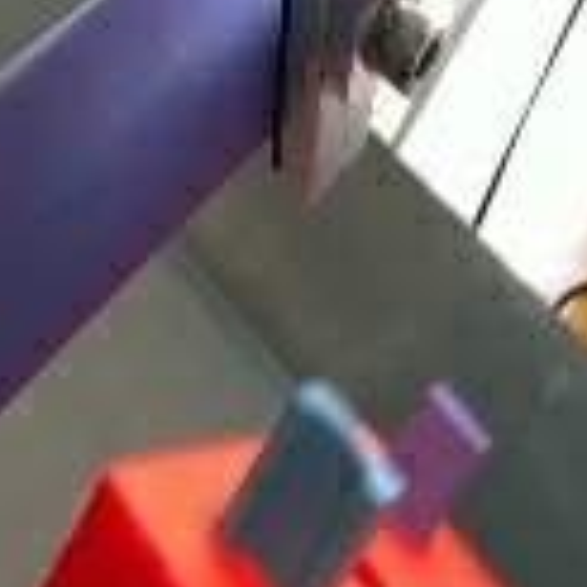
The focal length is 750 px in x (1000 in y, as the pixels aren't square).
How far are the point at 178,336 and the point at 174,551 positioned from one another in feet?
0.82

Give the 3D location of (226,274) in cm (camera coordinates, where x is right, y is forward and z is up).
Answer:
(-5.3, 58.5, 1.2)

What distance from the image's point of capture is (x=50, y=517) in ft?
0.94

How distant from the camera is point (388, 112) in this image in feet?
2.00

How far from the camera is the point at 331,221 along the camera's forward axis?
1.870 ft

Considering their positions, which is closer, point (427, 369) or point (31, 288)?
point (31, 288)

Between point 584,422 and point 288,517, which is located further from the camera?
point 584,422

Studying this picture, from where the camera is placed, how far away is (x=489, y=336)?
21.13 inches

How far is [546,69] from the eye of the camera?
0.59 m

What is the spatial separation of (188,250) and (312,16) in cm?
48.9

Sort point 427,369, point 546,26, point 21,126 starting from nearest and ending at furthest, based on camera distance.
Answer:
1. point 21,126
2. point 427,369
3. point 546,26

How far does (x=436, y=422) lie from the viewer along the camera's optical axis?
1.203 feet

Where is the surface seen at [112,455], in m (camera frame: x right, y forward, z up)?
(-0.085, 0.344, -0.057)

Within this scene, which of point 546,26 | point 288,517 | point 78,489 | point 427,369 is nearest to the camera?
point 288,517

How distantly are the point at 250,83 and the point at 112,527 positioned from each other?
0.15 metres

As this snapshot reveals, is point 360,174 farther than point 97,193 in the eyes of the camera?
Yes

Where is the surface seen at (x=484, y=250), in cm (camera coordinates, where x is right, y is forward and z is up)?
(13.4, 54.4, 2.4)

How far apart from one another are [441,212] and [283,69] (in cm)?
44.3

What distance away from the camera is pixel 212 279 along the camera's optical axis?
0.59 meters

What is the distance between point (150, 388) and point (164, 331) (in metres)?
0.06

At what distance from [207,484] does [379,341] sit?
0.956ft

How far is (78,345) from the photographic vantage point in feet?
1.27

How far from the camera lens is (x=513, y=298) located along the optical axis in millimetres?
536
